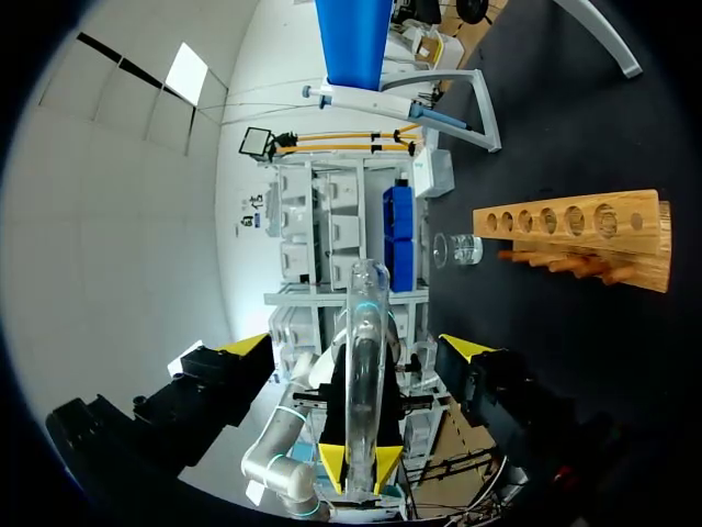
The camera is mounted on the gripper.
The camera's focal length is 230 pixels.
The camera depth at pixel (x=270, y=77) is 2.14 meters.
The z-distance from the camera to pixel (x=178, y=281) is 1.70 meters.
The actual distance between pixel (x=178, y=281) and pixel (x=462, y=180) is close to 2.31 meters.
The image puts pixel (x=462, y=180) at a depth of 0.45 meters.
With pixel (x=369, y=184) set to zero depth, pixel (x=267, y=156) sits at -0.78 meters.
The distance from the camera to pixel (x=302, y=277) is 2.16 meters.
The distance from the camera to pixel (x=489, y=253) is 0.37 meters.
